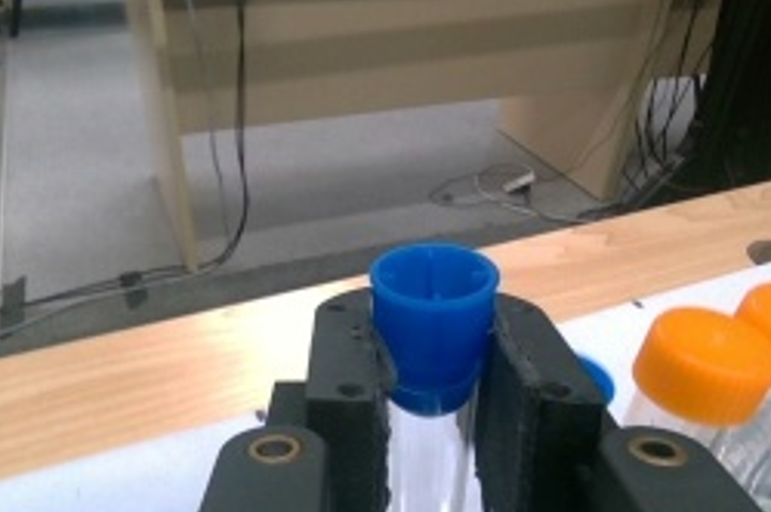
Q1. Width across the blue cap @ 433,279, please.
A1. 0.6 inches

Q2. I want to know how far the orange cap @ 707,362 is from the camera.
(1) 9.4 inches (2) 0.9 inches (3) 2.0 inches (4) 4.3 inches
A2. (4) 4.3 inches

